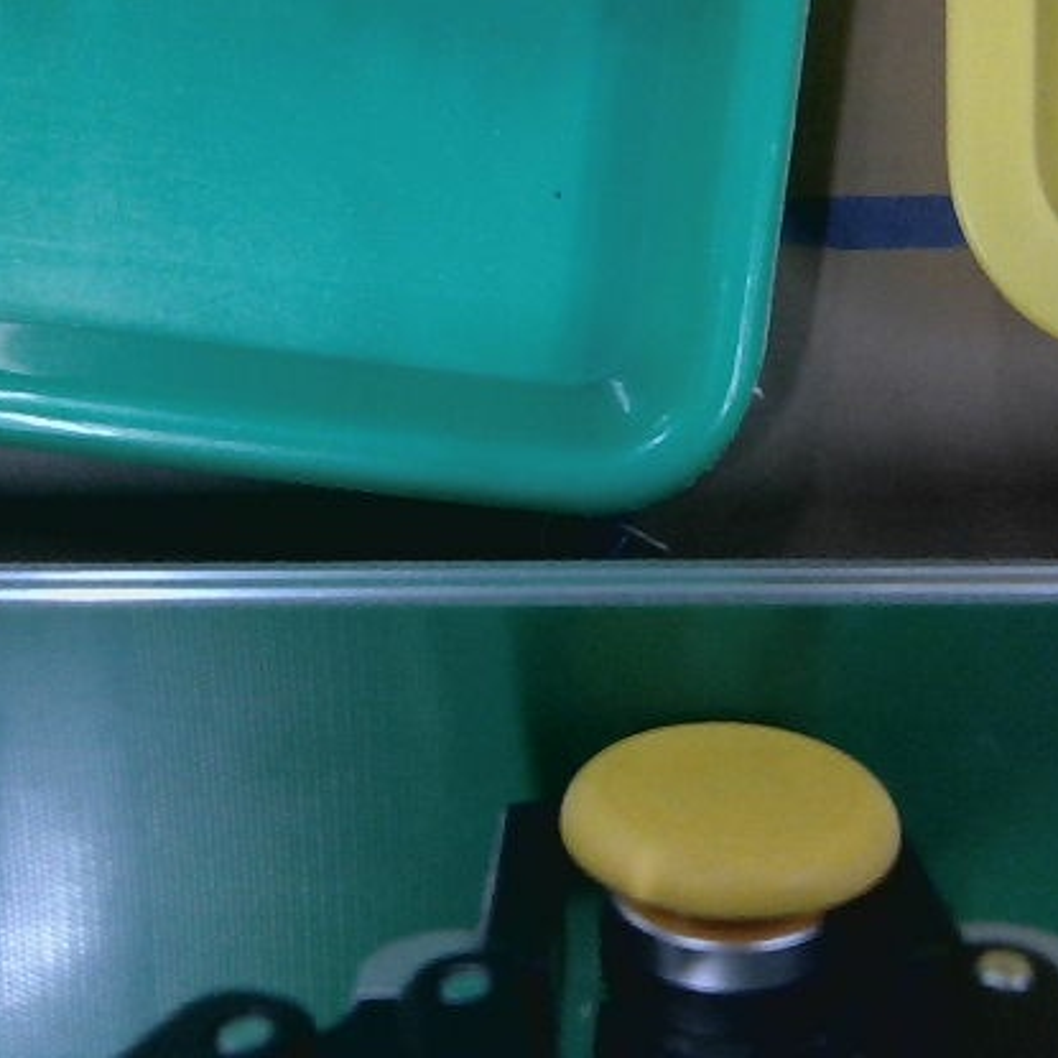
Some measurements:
**Question:** the yellow-capped push-button switch, width
(in inches)
**Answer:** 1.5 in

